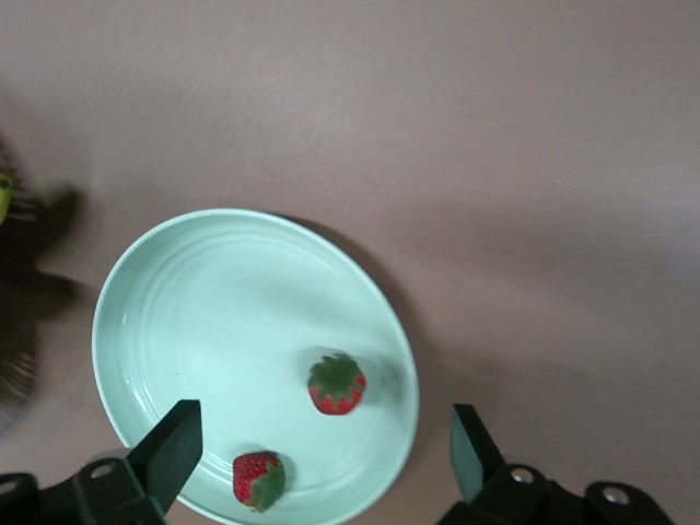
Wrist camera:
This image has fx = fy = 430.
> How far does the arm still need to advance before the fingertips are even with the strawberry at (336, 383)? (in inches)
approximately 2.3 in
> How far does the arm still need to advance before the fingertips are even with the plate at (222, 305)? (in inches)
approximately 3.8 in
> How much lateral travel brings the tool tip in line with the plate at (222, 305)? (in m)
left by 0.069 m
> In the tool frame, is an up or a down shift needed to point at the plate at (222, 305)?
up
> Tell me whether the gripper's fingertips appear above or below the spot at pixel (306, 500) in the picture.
above
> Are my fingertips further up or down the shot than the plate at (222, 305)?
down
